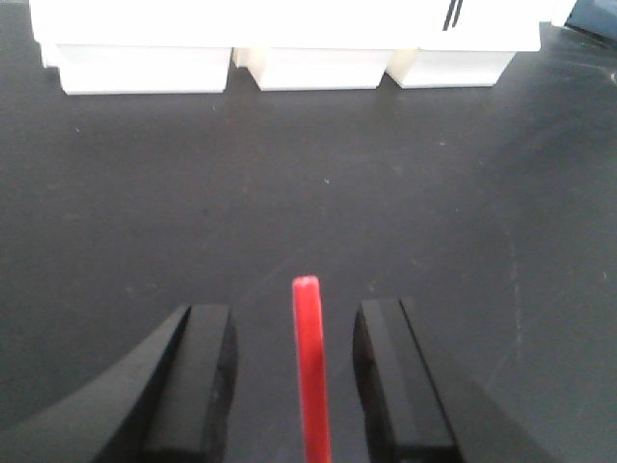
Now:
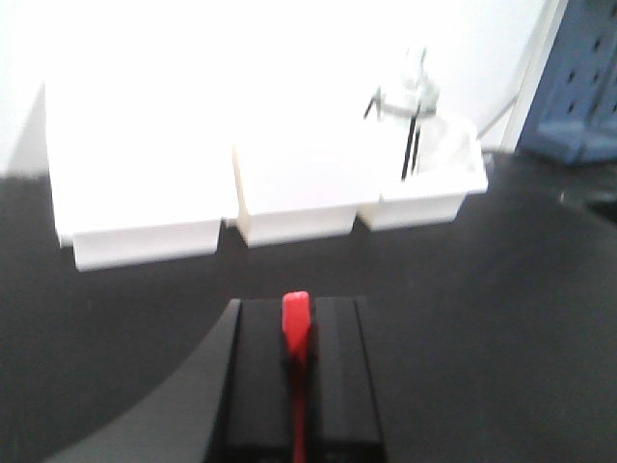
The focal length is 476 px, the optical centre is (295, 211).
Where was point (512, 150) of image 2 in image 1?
[561, 26]
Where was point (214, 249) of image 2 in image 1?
[222, 86]
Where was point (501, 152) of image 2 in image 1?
[548, 27]
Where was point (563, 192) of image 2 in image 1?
[614, 71]
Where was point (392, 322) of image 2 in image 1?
[420, 179]
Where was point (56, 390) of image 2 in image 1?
[36, 209]
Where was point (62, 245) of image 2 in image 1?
[45, 64]
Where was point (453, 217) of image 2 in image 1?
[494, 81]
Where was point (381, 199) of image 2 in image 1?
[419, 45]
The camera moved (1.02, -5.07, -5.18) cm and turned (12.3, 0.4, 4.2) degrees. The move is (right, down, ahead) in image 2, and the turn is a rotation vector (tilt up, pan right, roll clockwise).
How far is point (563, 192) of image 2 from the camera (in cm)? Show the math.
Same point in image 1: (614, 71)
Lens distortion: small
Without the rotation = (614, 71) rotated by (-12.3, -0.4, -4.2) degrees = (589, 156)
Parallax in y = 156 - 192 = -36 px
Pixels from centre = 156 - 211 = -55 px
Depth = (focal length × move down - pixels from centre × move ahead) / parallax = (476 × (-5.07) - (-55) × (-5.18)) / (-36) = (-2413.32 - 284.9) / (-36) = -2698.22 / (-36) = 75.0 cm
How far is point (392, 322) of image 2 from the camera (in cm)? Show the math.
Same point in image 1: (420, 179)
Lens distortion: small
Without the rotation = (420, 179) rotated by (-12.3, -0.4, -4.2) degrees = (418, 273)
Parallax in y = 273 - 322 = -49 px
Pixels from centre = 273 - 211 = 62 px
Depth = (focal length × move down - pixels from centre × move ahead) / parallax = (476 × (-5.07) - 62 × (-5.18)) / (-49) = (-2413.32 - (-321.16)) / (-49) = -2092.16 / (-49) = 42.7 cm
